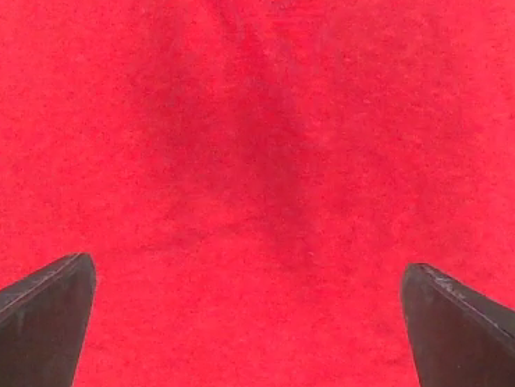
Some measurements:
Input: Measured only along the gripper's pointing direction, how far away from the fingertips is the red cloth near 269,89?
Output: 125 millimetres
